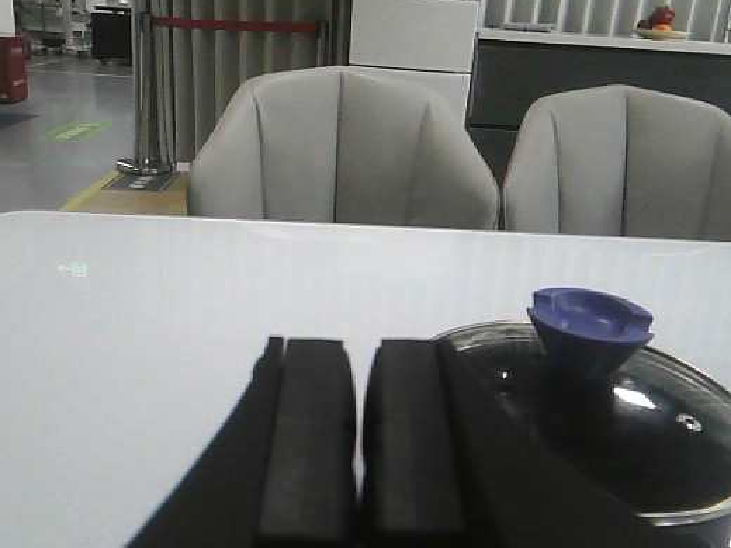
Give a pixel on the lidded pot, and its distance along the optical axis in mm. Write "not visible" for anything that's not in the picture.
(697, 524), 276 mm

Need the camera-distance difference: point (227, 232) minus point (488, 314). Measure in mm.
160 mm more distance.

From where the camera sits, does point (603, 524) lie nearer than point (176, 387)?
Yes.

